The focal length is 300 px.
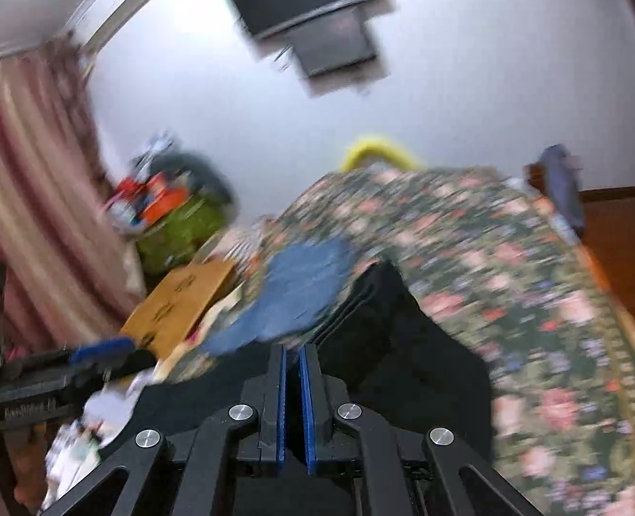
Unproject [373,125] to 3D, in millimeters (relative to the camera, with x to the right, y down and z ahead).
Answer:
(299, -690, 1417)

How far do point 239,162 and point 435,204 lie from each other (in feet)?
4.451

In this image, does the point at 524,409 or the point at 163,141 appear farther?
the point at 163,141

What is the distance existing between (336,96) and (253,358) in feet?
4.653

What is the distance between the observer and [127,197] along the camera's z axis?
67.90 inches

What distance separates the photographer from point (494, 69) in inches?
41.87

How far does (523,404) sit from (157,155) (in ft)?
6.357

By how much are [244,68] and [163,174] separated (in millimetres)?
783

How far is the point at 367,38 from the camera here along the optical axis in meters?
1.098

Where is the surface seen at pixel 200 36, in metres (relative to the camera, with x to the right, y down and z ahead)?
(-0.625, -1.305, 1.258)

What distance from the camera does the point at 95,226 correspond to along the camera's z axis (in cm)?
144.1

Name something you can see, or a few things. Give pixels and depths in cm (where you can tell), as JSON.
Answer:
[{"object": "jeans", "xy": [297, 285], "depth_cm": 59.9}, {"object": "pants", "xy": [393, 338]}]

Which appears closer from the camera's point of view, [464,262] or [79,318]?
[464,262]

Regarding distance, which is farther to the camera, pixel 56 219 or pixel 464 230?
pixel 56 219

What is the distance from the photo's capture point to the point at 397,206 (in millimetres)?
700

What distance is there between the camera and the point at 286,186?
1.730 meters

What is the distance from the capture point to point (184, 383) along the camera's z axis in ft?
1.221

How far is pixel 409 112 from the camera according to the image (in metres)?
1.332
